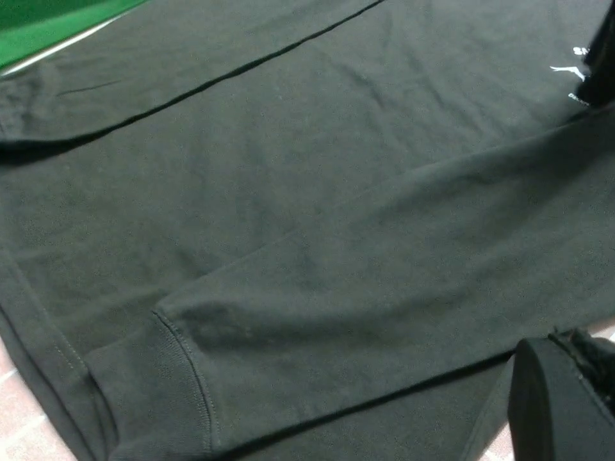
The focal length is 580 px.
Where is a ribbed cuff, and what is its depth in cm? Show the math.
Location: (141, 370)
Edges: (107, 403), (198, 382)
Apparent span = √((198 − 107)² + (403 − 382)²) = 93 px
Physical span ≈ 5.3 cm
Distance from the camera = focal length × physical span / apparent span = 580 × 5.3 / 93 = 33.1 cm
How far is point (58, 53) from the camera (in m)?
0.53
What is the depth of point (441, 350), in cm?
34.7
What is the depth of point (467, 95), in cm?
47.7
